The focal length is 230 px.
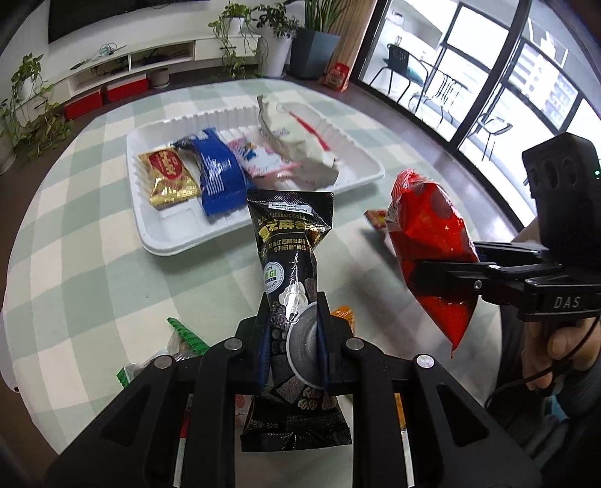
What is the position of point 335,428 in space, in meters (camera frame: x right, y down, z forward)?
(0.018, 0.079, 0.072)

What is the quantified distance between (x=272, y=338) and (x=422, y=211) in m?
0.109

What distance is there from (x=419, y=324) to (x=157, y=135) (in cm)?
37.1

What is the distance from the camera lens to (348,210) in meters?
0.260

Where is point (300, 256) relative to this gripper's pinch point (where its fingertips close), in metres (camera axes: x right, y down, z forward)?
(0.004, -0.027, -0.011)

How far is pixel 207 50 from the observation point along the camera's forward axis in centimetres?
120.4

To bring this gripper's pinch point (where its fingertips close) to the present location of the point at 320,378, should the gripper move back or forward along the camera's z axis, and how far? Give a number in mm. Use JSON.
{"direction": "back", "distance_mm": 46}

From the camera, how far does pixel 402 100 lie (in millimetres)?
2155

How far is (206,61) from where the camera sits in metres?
1.475

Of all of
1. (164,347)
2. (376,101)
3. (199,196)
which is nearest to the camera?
(164,347)

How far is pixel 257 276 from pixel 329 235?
0.282 feet

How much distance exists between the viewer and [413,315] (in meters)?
0.201

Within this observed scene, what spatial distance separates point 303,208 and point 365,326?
0.394 feet

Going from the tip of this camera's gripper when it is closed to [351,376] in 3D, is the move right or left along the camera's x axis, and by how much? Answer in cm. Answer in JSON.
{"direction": "right", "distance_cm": 2.0}

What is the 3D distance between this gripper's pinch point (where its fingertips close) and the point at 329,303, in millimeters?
73

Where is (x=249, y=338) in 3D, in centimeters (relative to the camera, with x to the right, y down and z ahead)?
(-1.7, 3.8, 8.5)

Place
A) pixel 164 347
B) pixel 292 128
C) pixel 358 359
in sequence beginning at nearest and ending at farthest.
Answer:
pixel 358 359, pixel 164 347, pixel 292 128

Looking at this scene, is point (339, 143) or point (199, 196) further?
point (339, 143)

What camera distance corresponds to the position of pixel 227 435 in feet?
0.140

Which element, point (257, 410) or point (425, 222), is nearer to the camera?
point (257, 410)

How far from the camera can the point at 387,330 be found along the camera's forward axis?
18.8cm

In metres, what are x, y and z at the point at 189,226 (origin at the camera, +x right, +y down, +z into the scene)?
(-0.096, -0.013, 0.201)

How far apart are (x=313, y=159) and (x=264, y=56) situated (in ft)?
6.523

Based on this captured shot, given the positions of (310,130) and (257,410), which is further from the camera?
(310,130)

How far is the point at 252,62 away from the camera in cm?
154.1

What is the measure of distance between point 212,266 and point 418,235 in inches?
6.24

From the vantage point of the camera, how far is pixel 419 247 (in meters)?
0.126
